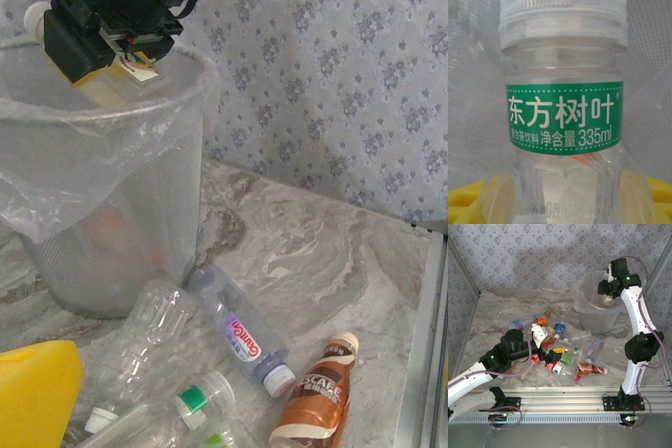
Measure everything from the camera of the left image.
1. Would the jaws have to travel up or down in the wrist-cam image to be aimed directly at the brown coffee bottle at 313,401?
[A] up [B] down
[B] down
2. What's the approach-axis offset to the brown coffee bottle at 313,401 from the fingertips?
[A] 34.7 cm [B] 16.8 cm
[B] 16.8 cm
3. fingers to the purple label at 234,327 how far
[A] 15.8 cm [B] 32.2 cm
[B] 32.2 cm
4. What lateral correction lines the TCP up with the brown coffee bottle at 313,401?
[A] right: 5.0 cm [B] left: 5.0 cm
[A] right: 5.0 cm
